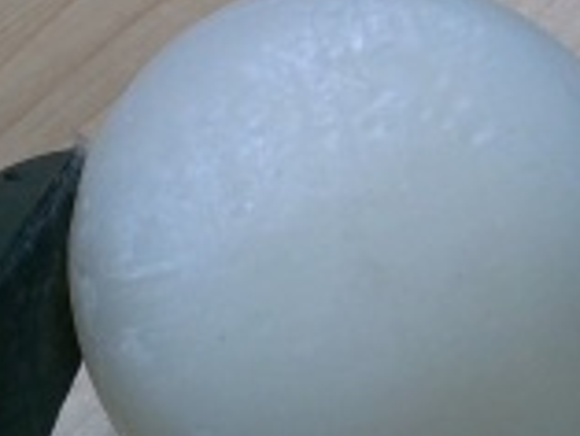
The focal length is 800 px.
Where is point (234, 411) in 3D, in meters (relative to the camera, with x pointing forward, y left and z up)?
(0.075, 0.005, -0.018)

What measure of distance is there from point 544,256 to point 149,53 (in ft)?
0.370

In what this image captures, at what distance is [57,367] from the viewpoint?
0.287ft

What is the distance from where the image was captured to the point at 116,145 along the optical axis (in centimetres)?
8.3

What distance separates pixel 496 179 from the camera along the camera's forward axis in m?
0.076

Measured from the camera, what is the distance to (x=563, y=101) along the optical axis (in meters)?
0.081

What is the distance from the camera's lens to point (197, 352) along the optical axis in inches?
2.97

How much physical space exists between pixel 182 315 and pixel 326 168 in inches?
0.76

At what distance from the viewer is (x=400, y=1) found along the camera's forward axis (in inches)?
3.20

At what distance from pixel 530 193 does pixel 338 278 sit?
0.020 m

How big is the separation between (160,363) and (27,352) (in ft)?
0.046

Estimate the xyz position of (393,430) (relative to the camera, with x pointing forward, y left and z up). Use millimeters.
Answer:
(74, -9, -19)

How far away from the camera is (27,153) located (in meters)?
0.162

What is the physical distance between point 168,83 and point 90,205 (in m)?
0.015

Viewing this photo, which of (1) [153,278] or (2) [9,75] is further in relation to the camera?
(2) [9,75]

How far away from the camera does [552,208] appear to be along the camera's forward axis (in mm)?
77

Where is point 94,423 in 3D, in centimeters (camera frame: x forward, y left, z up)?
(15.0, 3.6, -3.7)

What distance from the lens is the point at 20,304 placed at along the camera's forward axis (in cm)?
7.7

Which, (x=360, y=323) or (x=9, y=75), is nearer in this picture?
(x=360, y=323)
